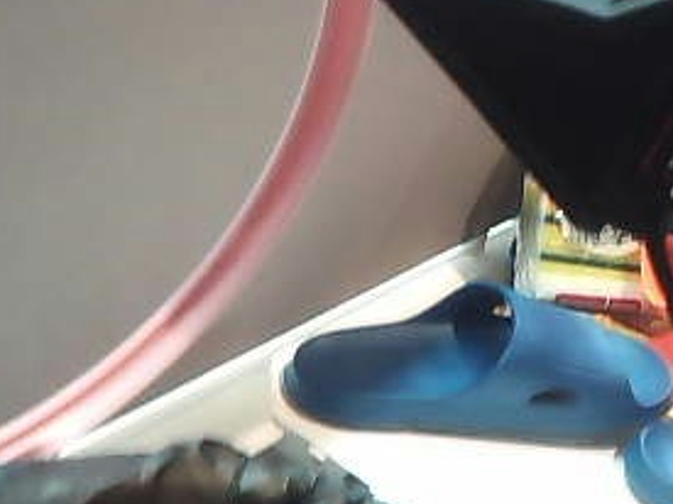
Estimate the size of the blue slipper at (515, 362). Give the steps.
Actual span ≈ 26.9 cm
Edges: (299, 348), (670, 373)
Span in pixels = √((670 − 299)² + (373 − 348)²) = 372 px
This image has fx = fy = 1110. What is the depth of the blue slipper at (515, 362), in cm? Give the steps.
Depth = focal length × actual span ÷ span in pixels = 1110 × 26.9 ÷ 372 = 80.3 cm
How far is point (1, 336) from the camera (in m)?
0.577
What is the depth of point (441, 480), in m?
0.746
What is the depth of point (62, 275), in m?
0.587
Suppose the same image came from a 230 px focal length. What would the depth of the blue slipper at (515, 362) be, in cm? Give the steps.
Depth = focal length × actual span ÷ span in pixels = 230 × 26.9 ÷ 372 = 16.6 cm
